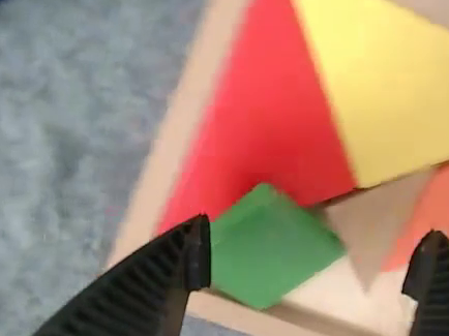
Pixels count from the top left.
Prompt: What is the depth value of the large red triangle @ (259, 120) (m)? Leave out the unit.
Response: 0.130

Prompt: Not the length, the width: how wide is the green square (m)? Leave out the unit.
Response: 0.039

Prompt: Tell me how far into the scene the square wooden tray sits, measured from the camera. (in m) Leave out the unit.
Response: 0.131

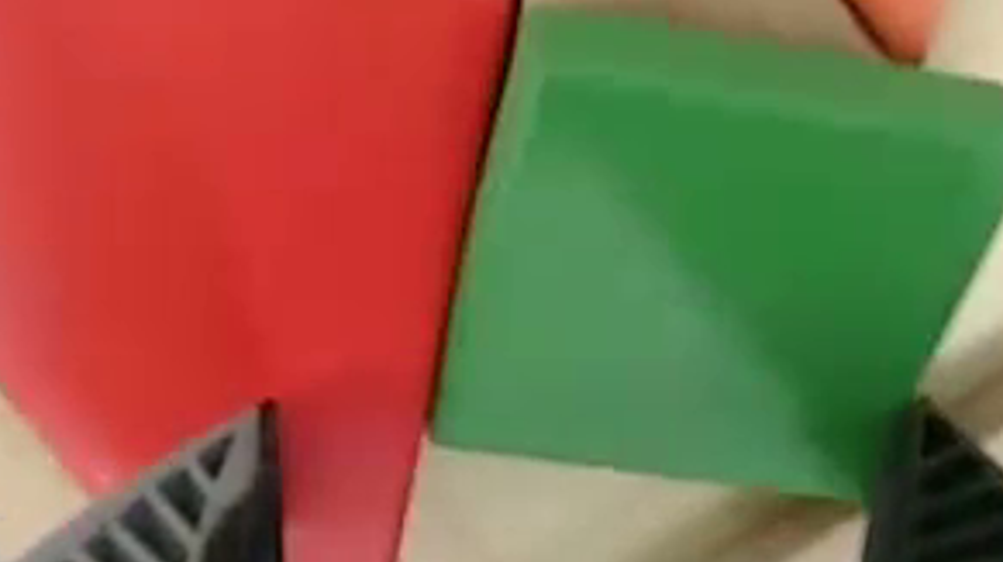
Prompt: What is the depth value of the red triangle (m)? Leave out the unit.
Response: 0.114

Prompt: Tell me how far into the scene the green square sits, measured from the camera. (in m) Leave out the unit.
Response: 0.111

